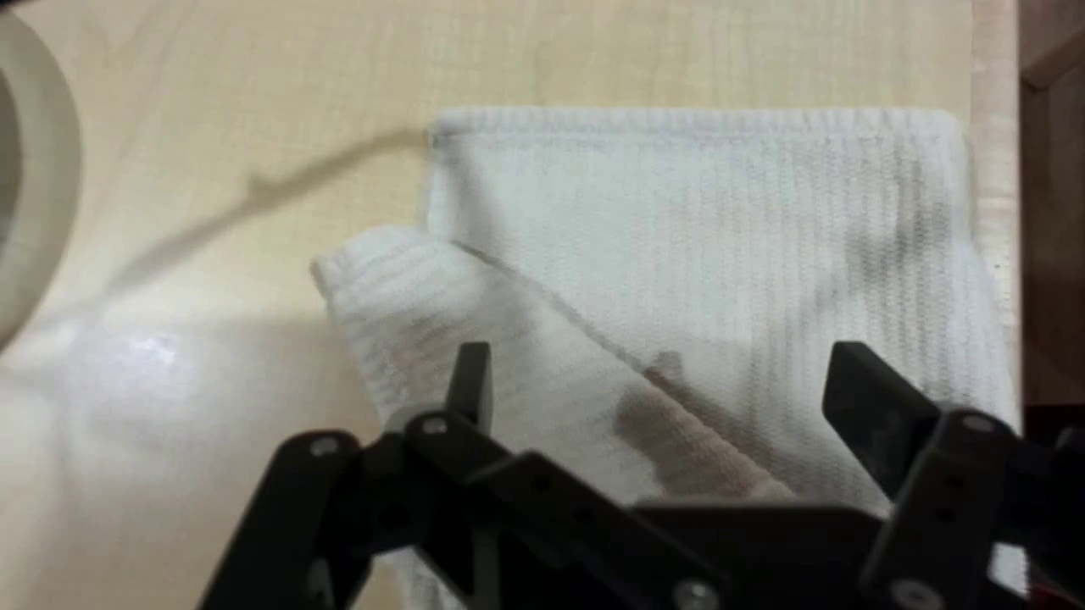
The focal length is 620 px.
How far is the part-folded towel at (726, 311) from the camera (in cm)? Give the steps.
True size ~ 25.0 cm
Edges: (329, 309), (1000, 313)
Size in the image = sqrt((1000 - 329)**2 + (313 - 309)**2) = 671 px
Distance = focal length * true size / size in the image = 620 * 25.0 / 671 = 23.1 cm
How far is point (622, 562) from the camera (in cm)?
7.5
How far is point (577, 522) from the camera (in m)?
0.084
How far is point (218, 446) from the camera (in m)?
0.245
